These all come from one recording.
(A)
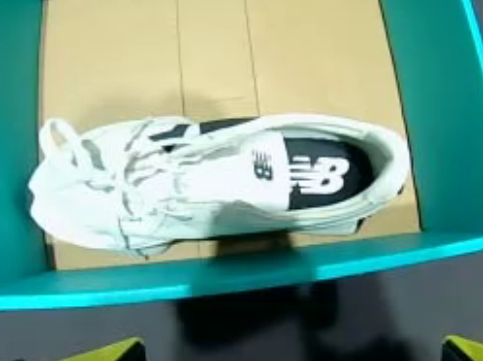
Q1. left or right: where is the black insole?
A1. Right

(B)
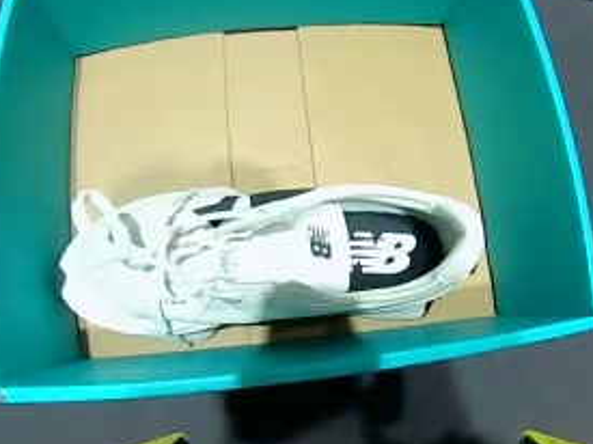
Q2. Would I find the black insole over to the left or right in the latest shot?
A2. Right

